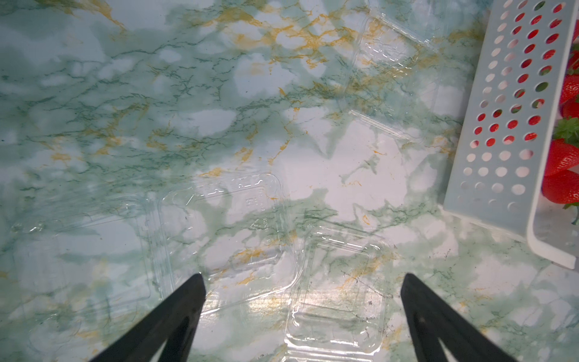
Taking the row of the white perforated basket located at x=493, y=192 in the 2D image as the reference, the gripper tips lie below it.
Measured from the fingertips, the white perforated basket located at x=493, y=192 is 21.5 centimetres away.
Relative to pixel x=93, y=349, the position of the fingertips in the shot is higher.
